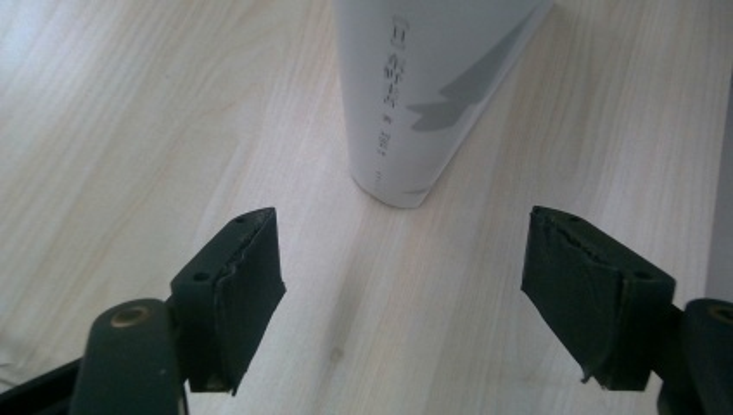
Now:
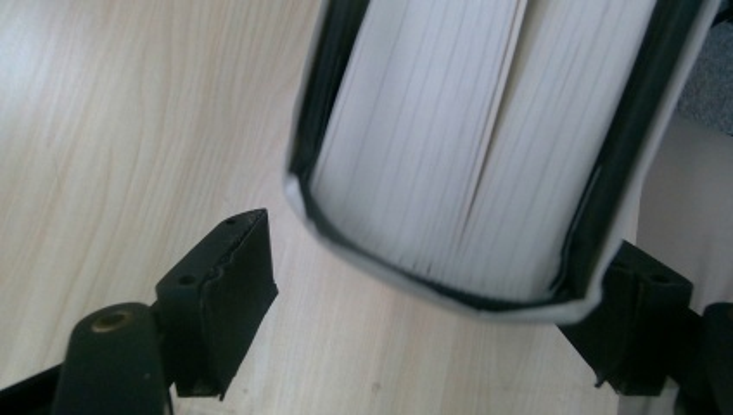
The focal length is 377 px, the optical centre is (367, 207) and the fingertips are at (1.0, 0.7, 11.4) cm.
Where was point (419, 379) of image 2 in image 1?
[401, 350]
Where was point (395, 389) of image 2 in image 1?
[364, 361]
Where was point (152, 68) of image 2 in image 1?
out of view
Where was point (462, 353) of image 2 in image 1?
[467, 320]
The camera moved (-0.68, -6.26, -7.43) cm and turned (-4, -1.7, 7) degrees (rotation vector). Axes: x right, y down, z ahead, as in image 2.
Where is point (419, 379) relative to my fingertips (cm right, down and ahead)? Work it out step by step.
Same point in image 1: (401, 350)
Lens distortion: small
Corrected for the turn = (401, 350) rotated by (4, 1.7, -7) degrees = (427, 315)
Shift in y = 315 − 379 = -64 px
Pixels from centre = 315 − 207 = 108 px
Depth = (focal length × move down − pixels from centre × move ahead) / shift = (377 × (-6.26) − 108 × (-7.43)) / (-64) = (-2360.02 − (-802.44)) / (-64) = -1557.58 / (-64) = 24.3 cm
Right of the camera = (x − centre x) × depth / focal length = (419 − 367) × 24.3 / 377 = 3.4 cm
Down from the camera = (y − centre y) × depth / focal length = (379 − 207) × 24.3 / 377 = 11.1 cm
Offset = (right, down, depth) − fingertips = (3.4, 11.1, 24.3) − (1.0, 0.7, 11.4) = (2.4, 10.4, 12.9) cm
Between the fingers? no
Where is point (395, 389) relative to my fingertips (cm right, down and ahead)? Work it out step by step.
Same point in image 1: (364, 361)
Lens distortion: small
Corrected for the turn = (364, 361) rotated by (4, 1.7, -7) degrees = (392, 330)
Shift in y = 330 − 389 = -59 px
Pixels from centre = 330 − 207 = 123 px
Depth = (focal length × move down − pixels from centre × move ahead) / shift = (377 × (-6.26) − 123 × (-7.43)) / (-59) = (-2360.02 − (-913.89)) / (-59) = -1446.13 / (-59) = 24.5 cm
Right of the camera = (x − centre x) × depth / focal length = (395 − 367) × 24.5 / 377 = 1.8 cm
Down from the camera = (y − centre y) × depth / focal length = (389 − 207) × 24.5 / 377 = 11.8 cm
Offset = (right, down, depth) − fingertips = (1.8, 11.8, 24.5) − (1.0, 0.7, 11.4) = (0.8, 11.1, 13.1) cm
Between the fingers? no
